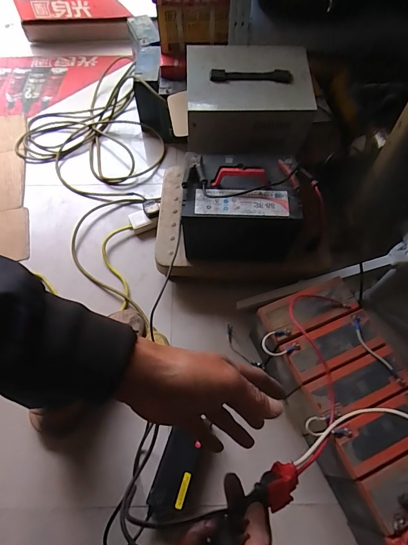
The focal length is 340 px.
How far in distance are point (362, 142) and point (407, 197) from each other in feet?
0.526

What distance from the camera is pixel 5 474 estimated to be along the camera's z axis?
25.97 inches

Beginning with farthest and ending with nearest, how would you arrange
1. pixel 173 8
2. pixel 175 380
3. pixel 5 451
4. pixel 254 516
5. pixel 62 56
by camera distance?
1. pixel 62 56
2. pixel 173 8
3. pixel 5 451
4. pixel 254 516
5. pixel 175 380

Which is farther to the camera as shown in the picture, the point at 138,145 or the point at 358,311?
the point at 138,145

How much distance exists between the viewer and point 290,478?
1.175 feet

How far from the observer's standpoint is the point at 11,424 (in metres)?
0.687

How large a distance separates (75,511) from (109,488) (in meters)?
0.072

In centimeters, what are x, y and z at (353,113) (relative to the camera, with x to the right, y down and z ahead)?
(33.1, -35.3, 76.5)

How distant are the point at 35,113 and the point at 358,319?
1143mm

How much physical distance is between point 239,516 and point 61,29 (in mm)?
1570

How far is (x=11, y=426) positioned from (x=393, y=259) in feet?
2.704

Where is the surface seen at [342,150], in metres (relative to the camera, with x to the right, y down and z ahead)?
(0.322, -0.284, 0.803)

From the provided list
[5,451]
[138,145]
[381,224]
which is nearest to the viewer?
[5,451]

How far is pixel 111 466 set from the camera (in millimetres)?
662

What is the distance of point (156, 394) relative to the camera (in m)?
0.285

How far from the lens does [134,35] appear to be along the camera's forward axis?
43.33 inches

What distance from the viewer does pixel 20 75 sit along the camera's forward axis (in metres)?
1.212

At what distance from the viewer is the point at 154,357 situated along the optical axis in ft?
0.920

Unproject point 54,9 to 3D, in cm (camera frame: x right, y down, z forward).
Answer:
(-52.6, -92.1, 121.2)

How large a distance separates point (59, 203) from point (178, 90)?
1.460ft

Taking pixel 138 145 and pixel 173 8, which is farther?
pixel 138 145

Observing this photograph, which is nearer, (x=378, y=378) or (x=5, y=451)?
(x=378, y=378)

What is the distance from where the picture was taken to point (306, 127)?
73.7 cm
